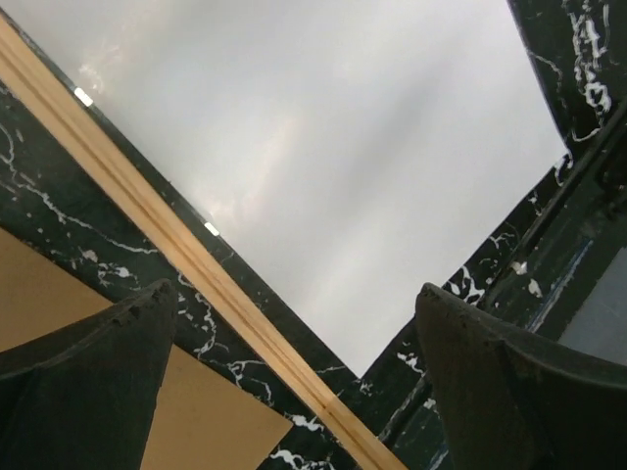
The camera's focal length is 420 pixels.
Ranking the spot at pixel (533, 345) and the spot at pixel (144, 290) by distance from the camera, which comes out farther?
the spot at pixel (144, 290)
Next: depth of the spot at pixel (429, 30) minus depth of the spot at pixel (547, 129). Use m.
-0.079m
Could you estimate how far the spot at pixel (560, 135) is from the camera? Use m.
0.413m
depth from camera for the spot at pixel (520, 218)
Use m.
0.415m
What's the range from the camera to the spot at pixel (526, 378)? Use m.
0.078m
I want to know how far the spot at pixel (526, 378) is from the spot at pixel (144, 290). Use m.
0.109m
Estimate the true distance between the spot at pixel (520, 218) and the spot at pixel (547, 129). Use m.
0.086m
